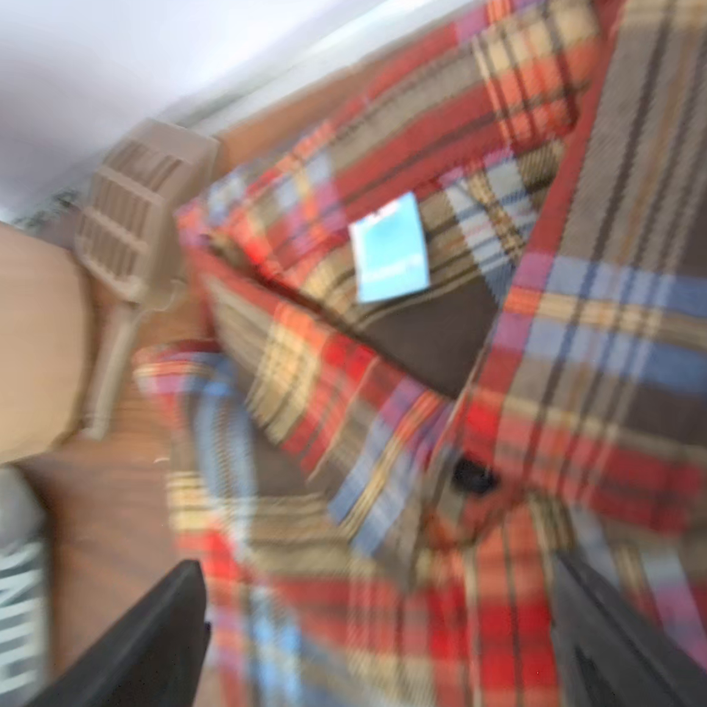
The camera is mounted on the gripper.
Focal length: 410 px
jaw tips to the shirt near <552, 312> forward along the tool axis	1.5 inches
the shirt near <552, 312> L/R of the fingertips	Right
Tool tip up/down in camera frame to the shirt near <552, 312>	Up
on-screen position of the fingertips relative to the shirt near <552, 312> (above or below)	Below
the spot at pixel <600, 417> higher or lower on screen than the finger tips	Higher
